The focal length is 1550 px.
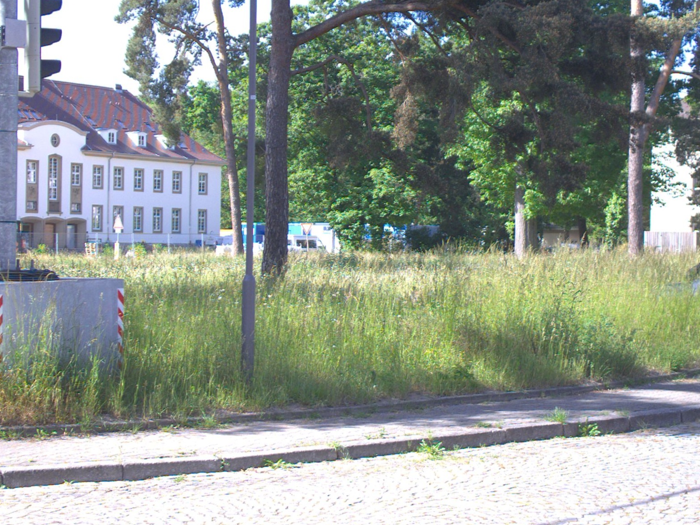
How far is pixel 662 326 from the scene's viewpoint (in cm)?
1797

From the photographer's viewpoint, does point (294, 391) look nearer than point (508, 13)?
Yes

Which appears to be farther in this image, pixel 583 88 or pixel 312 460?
pixel 583 88

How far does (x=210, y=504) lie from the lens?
29.4 ft

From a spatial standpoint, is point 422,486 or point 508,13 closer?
point 422,486

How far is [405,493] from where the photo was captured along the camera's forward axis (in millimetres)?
9624

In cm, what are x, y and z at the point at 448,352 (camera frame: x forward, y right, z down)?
(1472, 93, 84)

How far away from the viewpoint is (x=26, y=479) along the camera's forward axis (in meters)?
9.95

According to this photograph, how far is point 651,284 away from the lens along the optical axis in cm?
1810

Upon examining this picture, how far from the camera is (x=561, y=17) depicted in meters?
23.9

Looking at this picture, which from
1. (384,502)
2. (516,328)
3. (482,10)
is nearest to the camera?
(384,502)

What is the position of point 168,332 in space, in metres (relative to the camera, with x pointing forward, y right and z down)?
(14.46, -1.69, 0.65)

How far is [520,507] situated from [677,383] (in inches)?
310

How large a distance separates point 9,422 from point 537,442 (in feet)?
13.7

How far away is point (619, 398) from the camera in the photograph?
1496 cm

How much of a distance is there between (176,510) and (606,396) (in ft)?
23.6

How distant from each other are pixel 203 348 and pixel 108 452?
9.02 ft

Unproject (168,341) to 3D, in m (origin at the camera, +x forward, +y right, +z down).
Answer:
(14.04, -1.64, 0.71)

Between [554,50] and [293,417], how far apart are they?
49.0ft

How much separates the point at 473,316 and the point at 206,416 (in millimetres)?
4335

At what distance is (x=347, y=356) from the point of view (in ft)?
45.6

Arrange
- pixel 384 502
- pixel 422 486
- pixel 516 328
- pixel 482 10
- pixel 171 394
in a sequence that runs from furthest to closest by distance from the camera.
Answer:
pixel 482 10 → pixel 516 328 → pixel 171 394 → pixel 422 486 → pixel 384 502

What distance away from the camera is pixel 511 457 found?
11.6m
